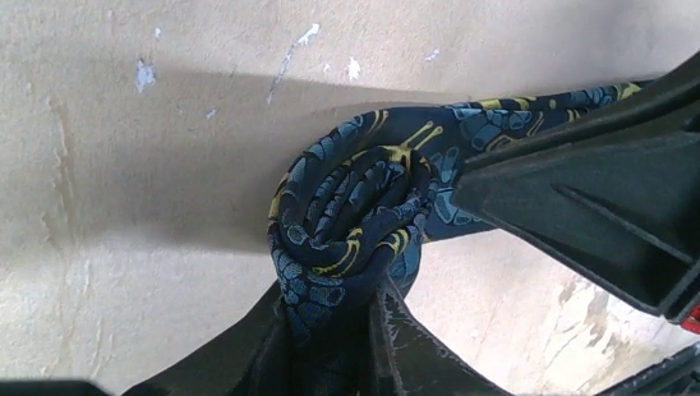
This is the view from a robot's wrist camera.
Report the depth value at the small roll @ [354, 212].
0.149 m

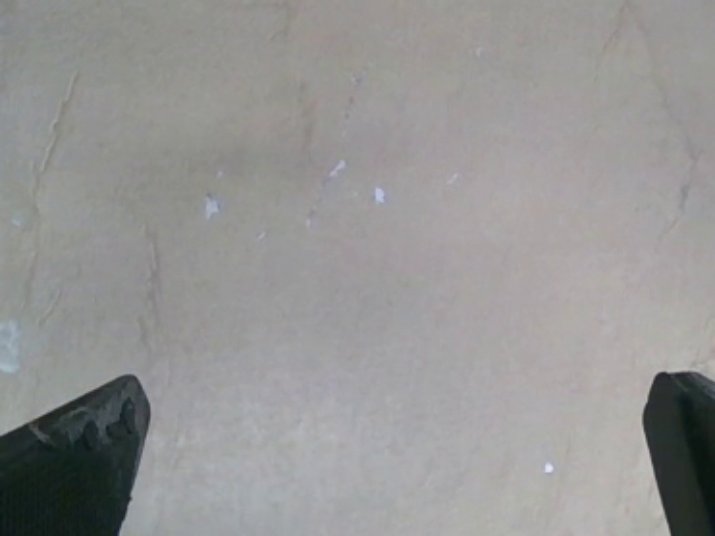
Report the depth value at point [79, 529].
0.127 m

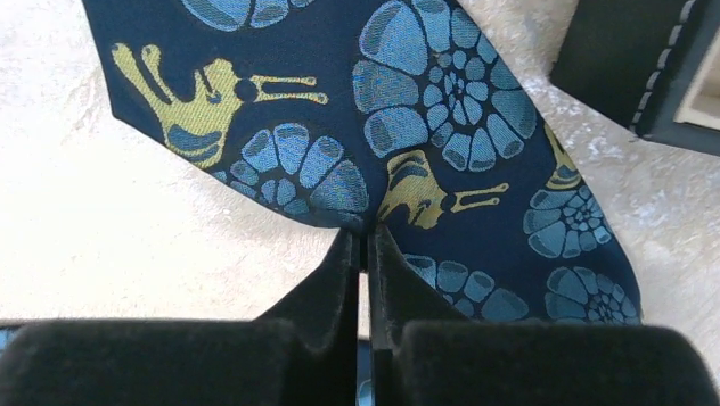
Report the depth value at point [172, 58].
0.133 m

